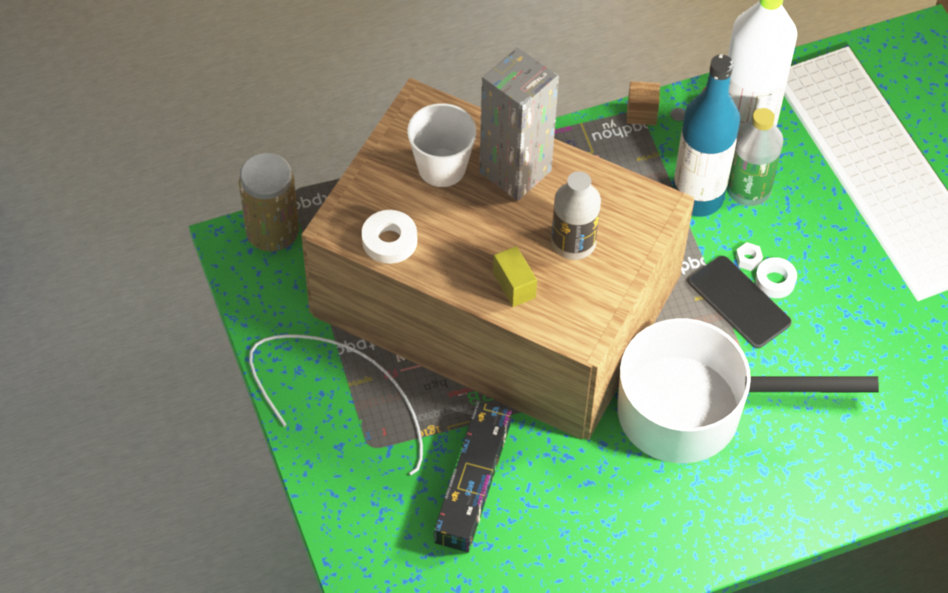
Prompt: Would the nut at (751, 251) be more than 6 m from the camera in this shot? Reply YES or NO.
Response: NO

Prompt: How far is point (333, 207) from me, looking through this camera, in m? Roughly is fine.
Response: ~2.7 m

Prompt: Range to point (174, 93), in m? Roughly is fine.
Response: ~3.9 m

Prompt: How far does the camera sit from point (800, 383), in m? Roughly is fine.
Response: ~2.7 m

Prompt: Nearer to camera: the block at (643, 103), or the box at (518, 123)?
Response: the box

